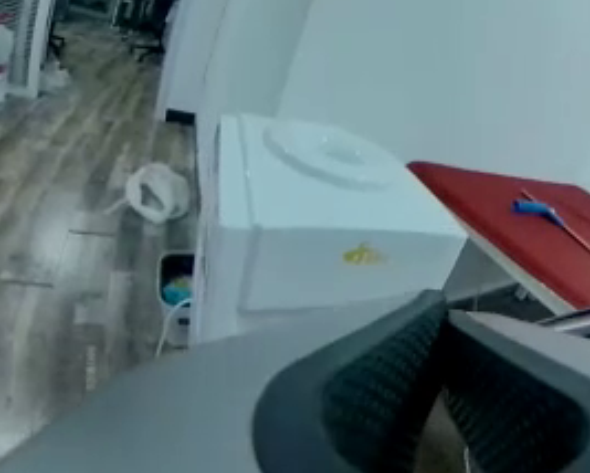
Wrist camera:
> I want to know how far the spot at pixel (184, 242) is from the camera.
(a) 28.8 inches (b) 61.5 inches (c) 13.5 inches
b
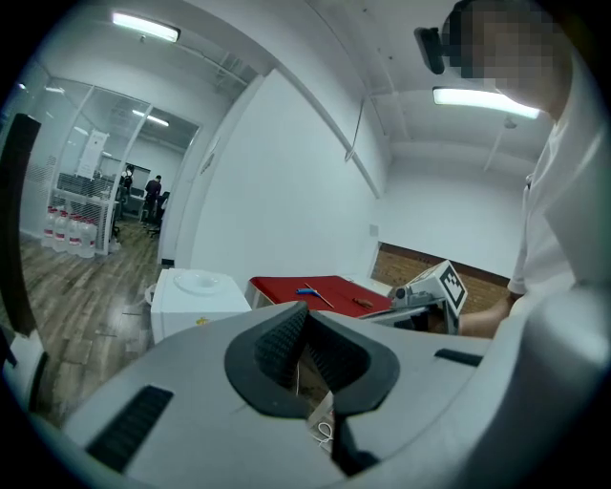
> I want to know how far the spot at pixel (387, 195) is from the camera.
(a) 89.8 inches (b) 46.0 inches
a
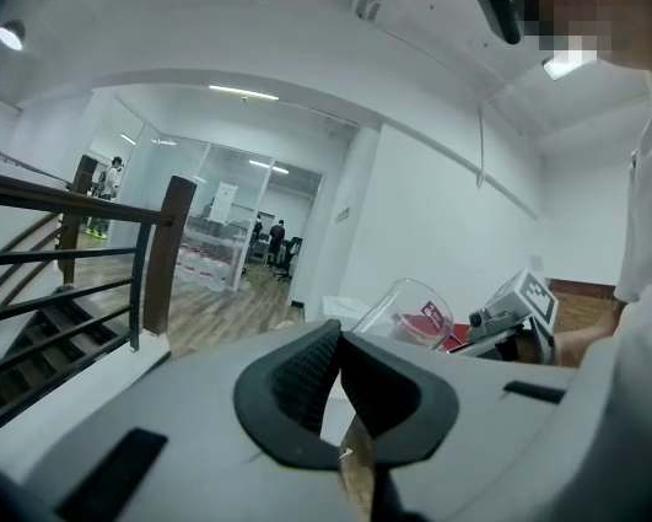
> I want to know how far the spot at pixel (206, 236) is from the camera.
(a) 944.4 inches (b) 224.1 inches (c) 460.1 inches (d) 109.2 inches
d
